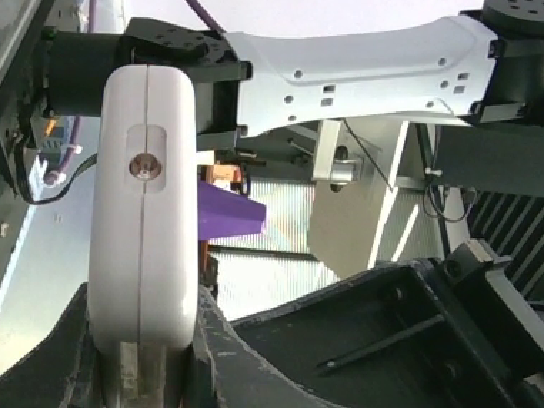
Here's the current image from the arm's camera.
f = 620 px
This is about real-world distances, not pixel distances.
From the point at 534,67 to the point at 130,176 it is 18.2 inches.
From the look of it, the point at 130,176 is 3.8 inches from the camera.
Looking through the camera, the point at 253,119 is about 17.6 inches away.
